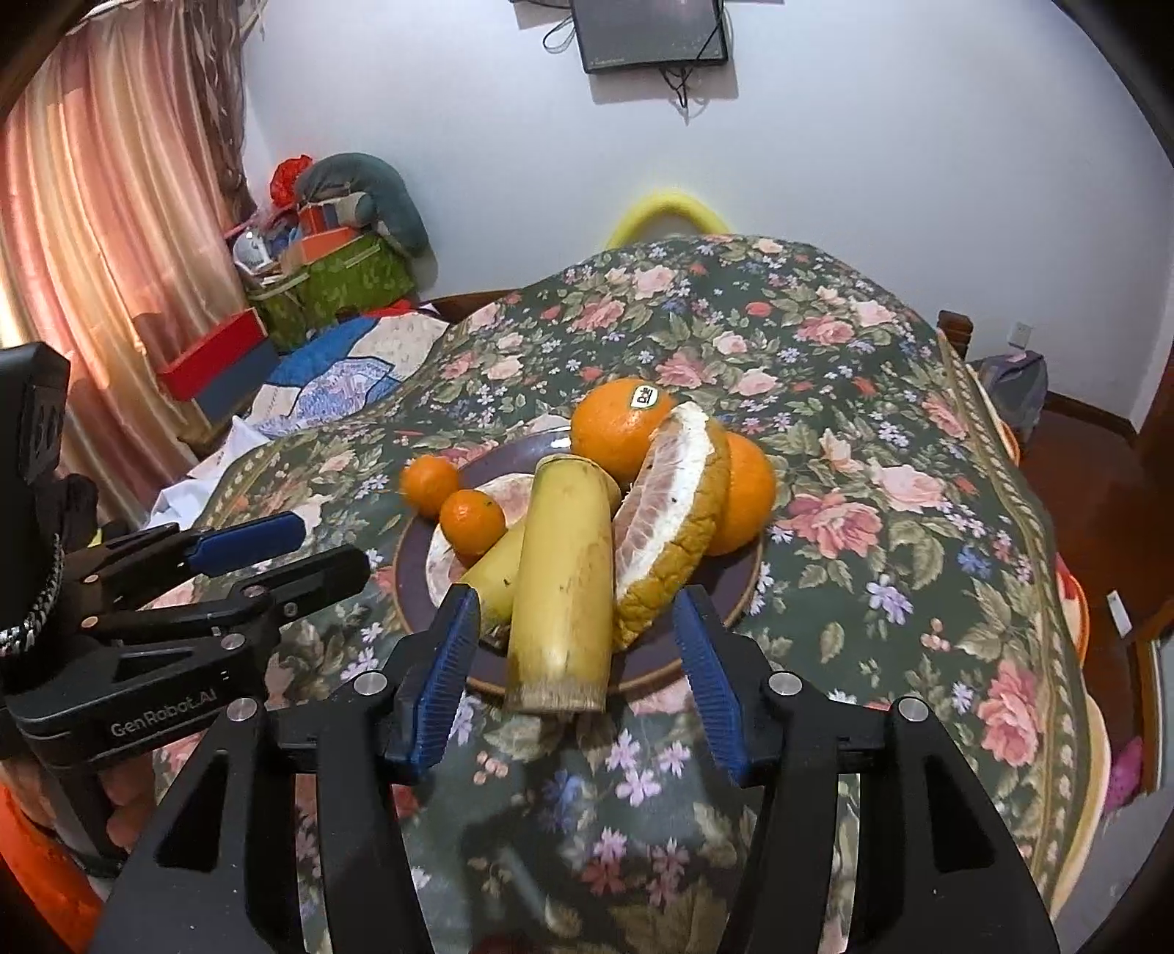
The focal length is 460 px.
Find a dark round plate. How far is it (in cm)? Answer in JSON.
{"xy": [734, 580], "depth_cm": 19.4}
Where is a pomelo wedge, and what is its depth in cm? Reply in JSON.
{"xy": [676, 514], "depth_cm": 16.8}
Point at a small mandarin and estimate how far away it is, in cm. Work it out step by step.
Location: (474, 522)
Opposite edges: (449, 543), (492, 499)
Span in the image = √((492 - 449)² + (543 - 499)²) = 62 px
Actual span ≈ 3.0 cm
Distance = focal length × actual span / span in the image = 460 × 3.0 / 62 = 22.3 cm
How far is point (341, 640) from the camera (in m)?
0.217
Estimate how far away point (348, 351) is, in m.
0.896
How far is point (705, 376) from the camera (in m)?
0.389
